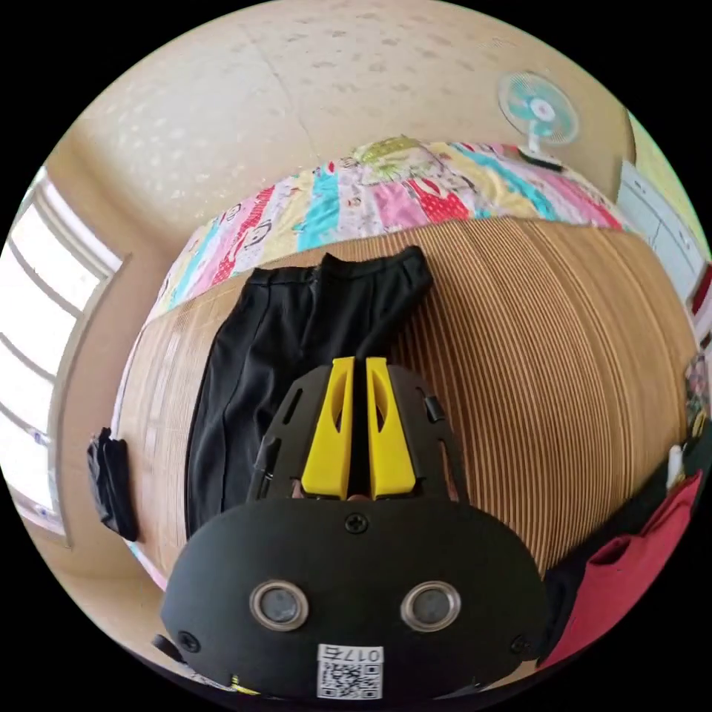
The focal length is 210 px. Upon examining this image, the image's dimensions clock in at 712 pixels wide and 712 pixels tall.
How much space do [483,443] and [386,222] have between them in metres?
0.55

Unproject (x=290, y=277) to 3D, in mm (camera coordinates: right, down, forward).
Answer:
(-138, -186, 412)

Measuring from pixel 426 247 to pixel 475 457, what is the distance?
41.7 centimetres

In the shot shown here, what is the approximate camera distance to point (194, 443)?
0.37 meters

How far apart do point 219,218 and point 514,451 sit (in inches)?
66.12

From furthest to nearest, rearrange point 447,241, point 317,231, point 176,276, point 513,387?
point 176,276 → point 317,231 → point 447,241 → point 513,387

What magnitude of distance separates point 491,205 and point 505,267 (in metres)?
0.28

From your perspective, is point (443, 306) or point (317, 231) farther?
point (317, 231)

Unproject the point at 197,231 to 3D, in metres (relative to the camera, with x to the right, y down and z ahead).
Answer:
(-1.118, -0.944, 1.046)

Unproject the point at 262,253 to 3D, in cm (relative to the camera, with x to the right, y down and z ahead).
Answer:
(-29.8, -36.1, 58.2)

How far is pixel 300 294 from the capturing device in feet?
1.28

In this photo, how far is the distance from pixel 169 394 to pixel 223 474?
1.231ft

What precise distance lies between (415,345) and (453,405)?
109 millimetres

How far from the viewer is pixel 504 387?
0.850 ft

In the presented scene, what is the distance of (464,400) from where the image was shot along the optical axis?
0.27 metres

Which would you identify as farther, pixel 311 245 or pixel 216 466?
pixel 311 245

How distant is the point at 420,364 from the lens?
0.31 metres

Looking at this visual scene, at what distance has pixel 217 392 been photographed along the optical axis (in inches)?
15.23

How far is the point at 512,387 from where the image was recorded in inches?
10.06

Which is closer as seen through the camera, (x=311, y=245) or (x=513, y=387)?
(x=513, y=387)

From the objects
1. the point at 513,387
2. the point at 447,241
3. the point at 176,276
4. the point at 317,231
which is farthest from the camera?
the point at 176,276

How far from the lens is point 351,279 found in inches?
14.61

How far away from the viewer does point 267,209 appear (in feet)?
2.46
